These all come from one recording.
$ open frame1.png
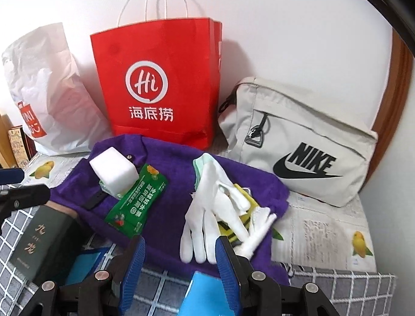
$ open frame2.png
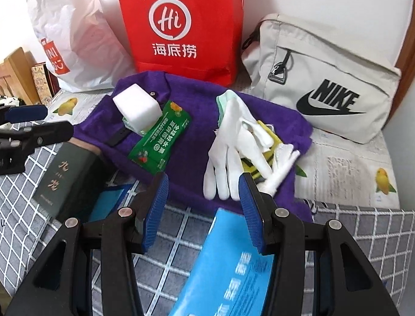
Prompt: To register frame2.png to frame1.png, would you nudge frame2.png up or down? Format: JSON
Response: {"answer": "down"}

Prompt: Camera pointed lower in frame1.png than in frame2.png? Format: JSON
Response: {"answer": "no"}

